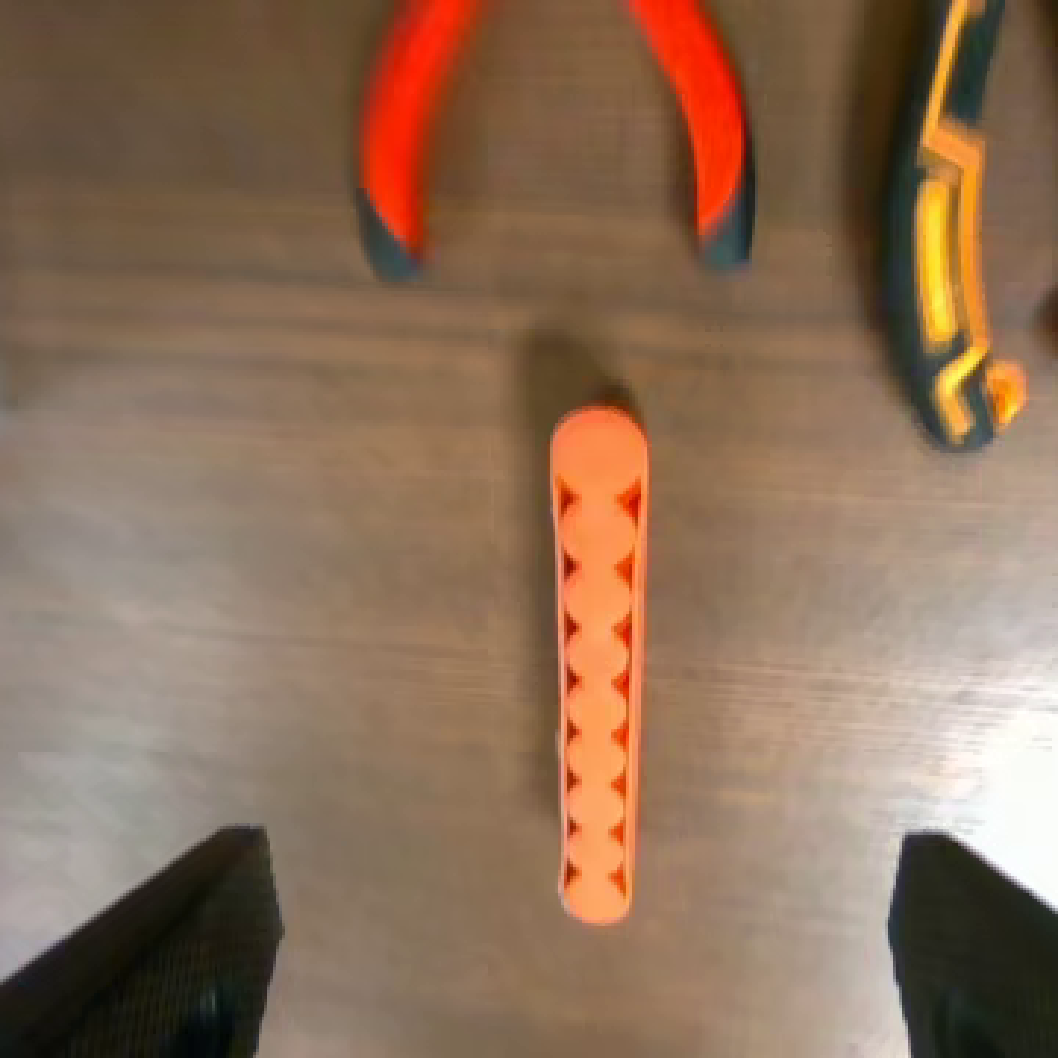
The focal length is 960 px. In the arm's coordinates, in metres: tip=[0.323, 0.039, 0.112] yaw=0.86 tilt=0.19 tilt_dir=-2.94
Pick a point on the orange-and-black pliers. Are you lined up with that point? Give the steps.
Orange-and-black pliers: at (721, 163)
Going straight down, the gripper lands at: (652, 539)
Error right in the image ≈ 0.010 m
Error up in the image ≈ 0.072 m
Image right, in the arm's axes = (cos(yaw), sin(yaw)) = (cos(0.86), sin(0.86)) = (0.652, 0.758)
Image up, in the arm's axes = (-sin(yaw), cos(yaw)) = (-0.758, 0.652)
Move = error right * image right + error up * image up = 0.010 * (0.652, 0.758) + 0.072 * (-0.758, 0.652) = (-0.048, 0.055) m
New position = tip + move = (0.323, 0.039) + (-0.048, 0.055) = (0.275, 0.094) m
Length of the move = sqrt((-0.048)^2 + 0.055^2) = 0.073 m
Lined up (within 0.02 m)? 0.073 >= 0.02, so no
